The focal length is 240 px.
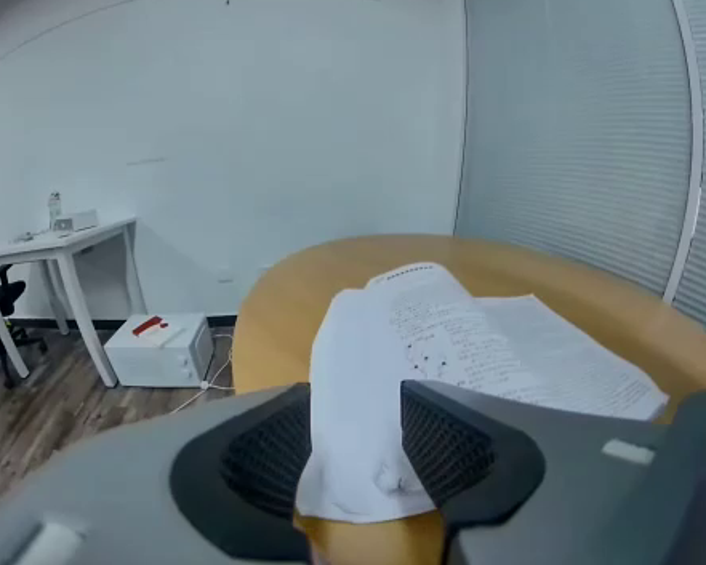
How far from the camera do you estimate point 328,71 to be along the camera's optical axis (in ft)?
3.67

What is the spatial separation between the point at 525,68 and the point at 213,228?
1.84 metres

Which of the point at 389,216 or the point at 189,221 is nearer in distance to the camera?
the point at 189,221

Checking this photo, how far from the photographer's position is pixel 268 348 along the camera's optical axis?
25.5 cm

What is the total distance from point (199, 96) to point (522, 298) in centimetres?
168.7

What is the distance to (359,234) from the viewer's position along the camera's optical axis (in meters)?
1.56

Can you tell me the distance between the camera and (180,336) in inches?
39.72

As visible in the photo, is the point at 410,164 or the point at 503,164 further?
the point at 410,164

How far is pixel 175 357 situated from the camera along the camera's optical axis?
3.157 feet

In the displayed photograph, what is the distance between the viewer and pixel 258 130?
1.17 metres

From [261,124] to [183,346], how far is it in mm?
1231

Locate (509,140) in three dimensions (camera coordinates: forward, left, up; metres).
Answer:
(0.899, -0.738, 0.661)

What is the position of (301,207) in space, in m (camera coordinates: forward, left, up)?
(1.404, 0.313, 0.456)

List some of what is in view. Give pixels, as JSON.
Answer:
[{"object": "book", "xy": [487, 341]}]

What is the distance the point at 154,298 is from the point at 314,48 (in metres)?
1.86

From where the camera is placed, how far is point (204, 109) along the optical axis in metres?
1.03

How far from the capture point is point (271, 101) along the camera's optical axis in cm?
111.9

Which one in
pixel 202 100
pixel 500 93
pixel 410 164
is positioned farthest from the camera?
pixel 410 164
